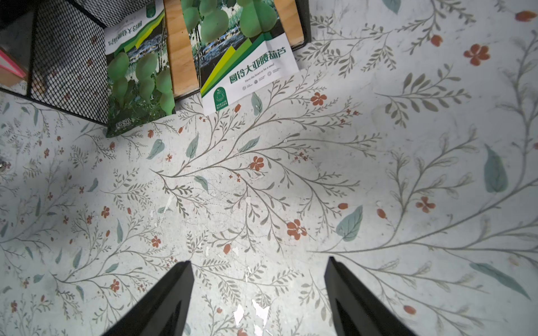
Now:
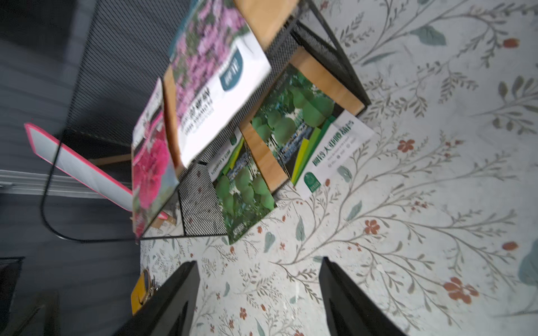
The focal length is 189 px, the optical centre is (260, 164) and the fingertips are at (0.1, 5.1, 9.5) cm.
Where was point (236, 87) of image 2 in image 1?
out of view
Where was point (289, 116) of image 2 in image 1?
[225, 11]
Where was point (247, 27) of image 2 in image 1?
out of view
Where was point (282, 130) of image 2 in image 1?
[212, 24]
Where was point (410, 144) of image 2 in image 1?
[322, 99]
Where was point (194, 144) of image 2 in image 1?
out of view
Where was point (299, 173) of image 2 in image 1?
[212, 84]
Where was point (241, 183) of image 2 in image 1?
[143, 71]
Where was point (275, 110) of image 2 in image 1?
out of view
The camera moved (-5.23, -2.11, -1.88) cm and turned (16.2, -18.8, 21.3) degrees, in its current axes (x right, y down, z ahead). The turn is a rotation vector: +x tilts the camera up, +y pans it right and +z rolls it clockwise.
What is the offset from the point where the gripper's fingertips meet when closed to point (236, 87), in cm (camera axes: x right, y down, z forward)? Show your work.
Match in image 1: out of view, so can't triangulate
Depth ≈ 13.9 cm
Right of the camera ≈ -1.8 cm
Down from the camera ≈ -5.3 cm
From the fingertips = (right, down, depth) − fingertips = (-1.8, -5.3, 13.9) − (0.1, 5.1, 9.5) = (-1.9, -10.4, 4.4) cm
Between the fingers? no
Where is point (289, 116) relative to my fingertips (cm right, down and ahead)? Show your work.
Match in image 1: (225, 11)
Lens distortion: small, but non-square pixels can throw off triangulation
Depth ≈ 29.4 cm
Right of the camera ≈ 4.4 cm
Down from the camera ≈ -7.0 cm
From the fingertips = (right, down, depth) − fingertips = (4.4, -7.0, 29.4) − (0.1, 5.1, 9.5) = (4.3, -12.1, 19.9) cm
Between the fingers? no
